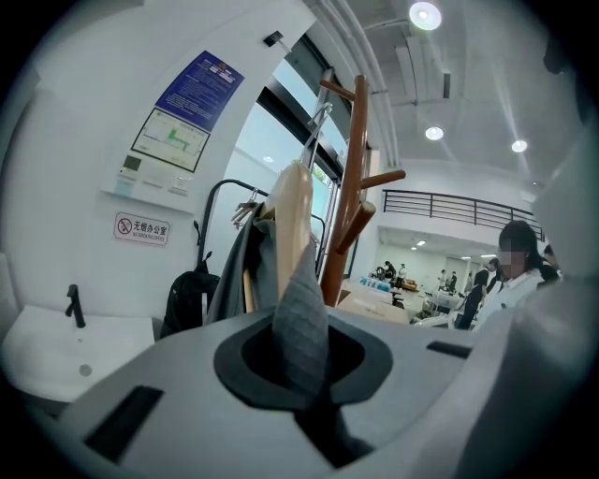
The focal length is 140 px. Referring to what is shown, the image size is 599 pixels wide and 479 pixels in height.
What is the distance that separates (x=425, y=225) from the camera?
11.903 feet

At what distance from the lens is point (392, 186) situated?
4.39 meters

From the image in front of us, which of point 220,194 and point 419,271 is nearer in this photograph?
point 220,194

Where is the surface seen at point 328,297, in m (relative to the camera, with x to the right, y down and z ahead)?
(0.046, 0.092, 0.204)

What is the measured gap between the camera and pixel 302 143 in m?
1.54

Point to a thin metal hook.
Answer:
(324, 112)

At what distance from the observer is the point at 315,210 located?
1953mm

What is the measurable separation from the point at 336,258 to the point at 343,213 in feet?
0.22

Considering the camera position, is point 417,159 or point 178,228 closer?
point 178,228

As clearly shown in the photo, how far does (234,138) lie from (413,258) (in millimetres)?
7859

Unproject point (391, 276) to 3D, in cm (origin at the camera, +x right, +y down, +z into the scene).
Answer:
(404.5, 172.2, 533.0)

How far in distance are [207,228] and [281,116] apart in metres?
1.35

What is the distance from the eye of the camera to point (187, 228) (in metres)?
0.55

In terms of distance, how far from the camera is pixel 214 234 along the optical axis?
921 millimetres

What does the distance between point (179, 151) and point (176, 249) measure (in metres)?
0.44

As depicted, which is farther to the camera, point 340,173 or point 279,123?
point 340,173

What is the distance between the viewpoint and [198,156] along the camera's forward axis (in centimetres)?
51.4

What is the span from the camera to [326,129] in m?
1.77
